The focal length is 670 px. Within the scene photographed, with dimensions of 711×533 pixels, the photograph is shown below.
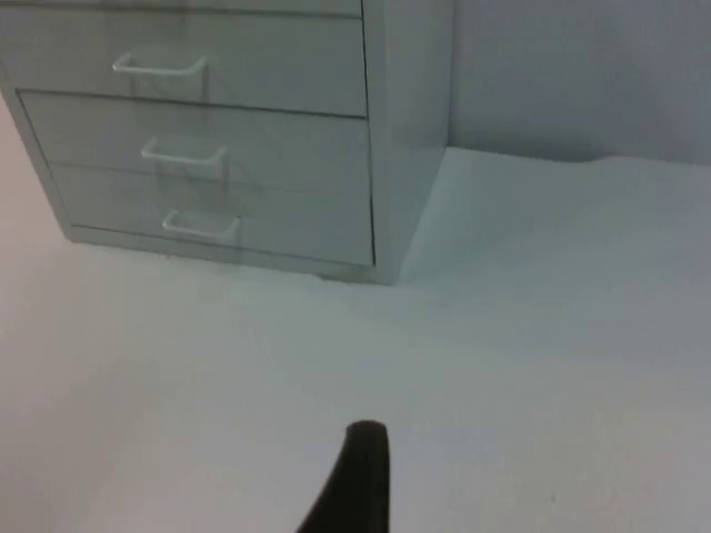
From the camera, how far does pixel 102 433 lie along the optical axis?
0.516m

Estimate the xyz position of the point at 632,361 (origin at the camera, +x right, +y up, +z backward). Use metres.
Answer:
(0.218, -0.059, -0.536)

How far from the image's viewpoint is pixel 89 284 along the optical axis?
0.647 meters

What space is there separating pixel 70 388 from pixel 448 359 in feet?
1.004

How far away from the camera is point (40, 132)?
59.2cm

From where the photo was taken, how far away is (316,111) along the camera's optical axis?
0.507m

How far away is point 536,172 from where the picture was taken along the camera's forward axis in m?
0.740

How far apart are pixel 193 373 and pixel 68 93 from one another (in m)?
0.249

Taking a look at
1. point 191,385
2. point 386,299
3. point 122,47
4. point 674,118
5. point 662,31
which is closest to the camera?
point 122,47

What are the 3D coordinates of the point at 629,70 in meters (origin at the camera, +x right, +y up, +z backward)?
(0.278, 0.219, -0.692)

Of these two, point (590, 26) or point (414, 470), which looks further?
point (590, 26)

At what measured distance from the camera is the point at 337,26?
45.7 cm

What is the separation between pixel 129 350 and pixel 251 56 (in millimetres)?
266

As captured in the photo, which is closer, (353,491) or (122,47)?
(353,491)

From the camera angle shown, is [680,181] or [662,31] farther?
[680,181]

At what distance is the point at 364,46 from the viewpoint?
46.7cm

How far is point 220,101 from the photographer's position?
1.708 feet

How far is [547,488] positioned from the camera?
1.506ft

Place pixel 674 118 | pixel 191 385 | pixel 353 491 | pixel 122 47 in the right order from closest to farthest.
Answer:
pixel 353 491
pixel 122 47
pixel 191 385
pixel 674 118

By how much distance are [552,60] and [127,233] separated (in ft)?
1.525

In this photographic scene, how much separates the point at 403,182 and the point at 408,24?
5.09 inches

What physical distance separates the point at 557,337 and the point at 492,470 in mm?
142

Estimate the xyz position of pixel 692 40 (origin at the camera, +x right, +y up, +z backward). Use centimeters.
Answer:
(32.5, 23.6, -65.5)
